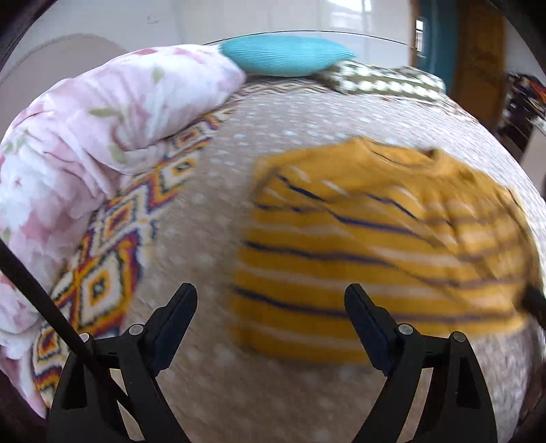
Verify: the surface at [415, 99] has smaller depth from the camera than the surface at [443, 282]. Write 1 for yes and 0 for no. 0
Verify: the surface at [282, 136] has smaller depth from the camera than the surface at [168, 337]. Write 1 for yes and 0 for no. 0
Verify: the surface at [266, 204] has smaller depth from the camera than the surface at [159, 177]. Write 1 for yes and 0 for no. 1
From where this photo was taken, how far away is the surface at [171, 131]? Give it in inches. Close to 15.0 in.
